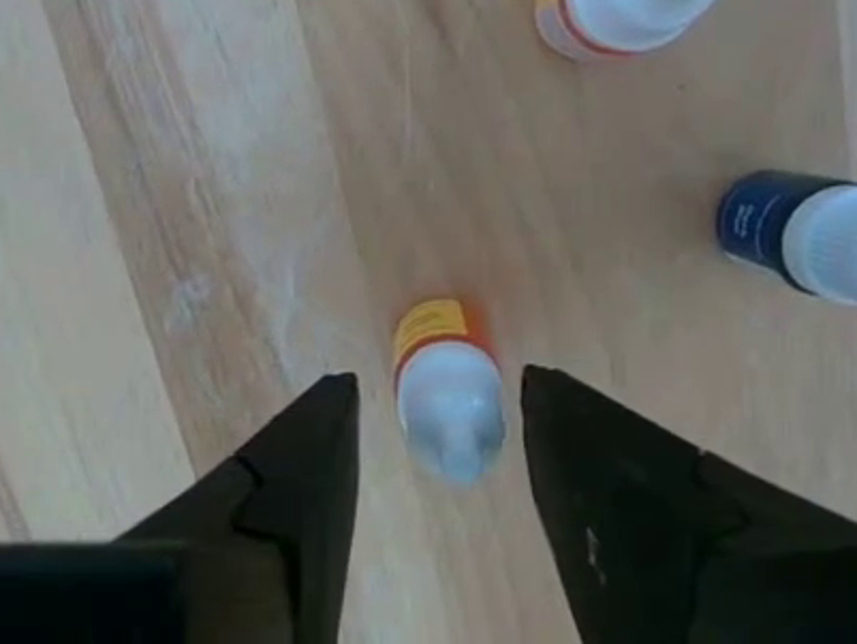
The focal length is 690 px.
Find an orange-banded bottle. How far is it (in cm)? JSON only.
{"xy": [447, 384], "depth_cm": 10.2}
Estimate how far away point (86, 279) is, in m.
0.135
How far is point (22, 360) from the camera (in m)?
0.141
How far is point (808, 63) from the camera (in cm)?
11.7
